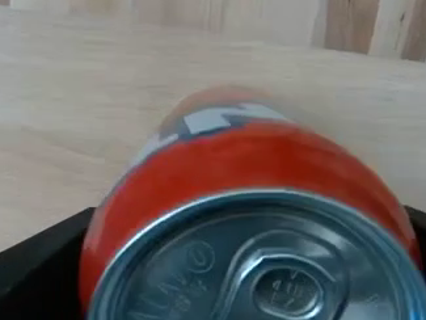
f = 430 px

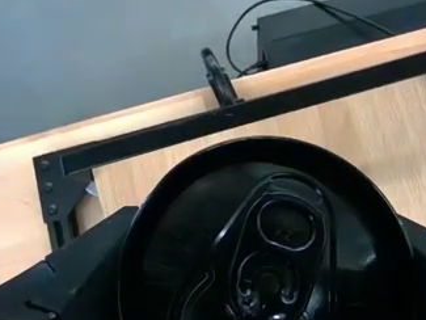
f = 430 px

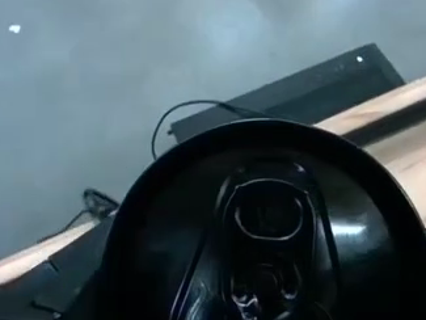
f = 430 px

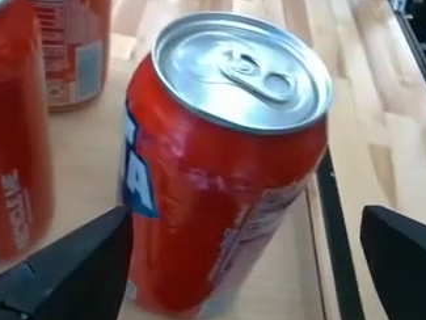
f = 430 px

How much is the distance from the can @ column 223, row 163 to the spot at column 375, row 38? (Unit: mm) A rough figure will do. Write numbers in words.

Six hundred ninety-eight millimetres.

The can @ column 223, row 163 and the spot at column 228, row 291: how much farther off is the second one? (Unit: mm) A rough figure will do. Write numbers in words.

Sixty-four millimetres.

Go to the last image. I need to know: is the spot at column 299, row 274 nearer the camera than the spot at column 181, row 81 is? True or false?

False.

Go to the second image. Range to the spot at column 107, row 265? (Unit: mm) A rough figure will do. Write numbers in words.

Eighty millimetres.

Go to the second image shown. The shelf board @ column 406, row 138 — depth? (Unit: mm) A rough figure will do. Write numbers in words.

Two hundred twenty-nine millimetres.

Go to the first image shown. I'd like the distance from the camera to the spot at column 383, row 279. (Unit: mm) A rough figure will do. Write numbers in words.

Sixty-eight millimetres.

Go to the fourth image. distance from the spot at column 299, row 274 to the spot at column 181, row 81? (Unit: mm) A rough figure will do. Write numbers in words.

One hundred forty-two millimetres.

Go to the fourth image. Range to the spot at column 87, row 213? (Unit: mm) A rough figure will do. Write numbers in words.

Two hundred eighteen millimetres.

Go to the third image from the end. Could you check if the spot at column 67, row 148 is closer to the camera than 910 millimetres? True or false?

True.

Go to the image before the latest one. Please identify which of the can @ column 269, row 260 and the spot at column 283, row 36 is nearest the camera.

The can @ column 269, row 260.

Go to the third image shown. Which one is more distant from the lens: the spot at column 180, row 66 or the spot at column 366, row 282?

The spot at column 180, row 66.

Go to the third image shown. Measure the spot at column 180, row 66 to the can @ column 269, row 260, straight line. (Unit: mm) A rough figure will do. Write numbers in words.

One thousand four hundred thirty-nine millimetres.

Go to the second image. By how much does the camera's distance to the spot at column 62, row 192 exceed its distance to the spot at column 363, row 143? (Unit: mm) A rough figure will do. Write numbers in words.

One hundred forty-two millimetres.

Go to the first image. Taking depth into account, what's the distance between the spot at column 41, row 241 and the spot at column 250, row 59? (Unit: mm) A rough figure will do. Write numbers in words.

One hundred eighteen millimetres.

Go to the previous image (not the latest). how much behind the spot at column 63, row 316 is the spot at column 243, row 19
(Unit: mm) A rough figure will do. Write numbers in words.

One thousand four hundred thirty-three millimetres.

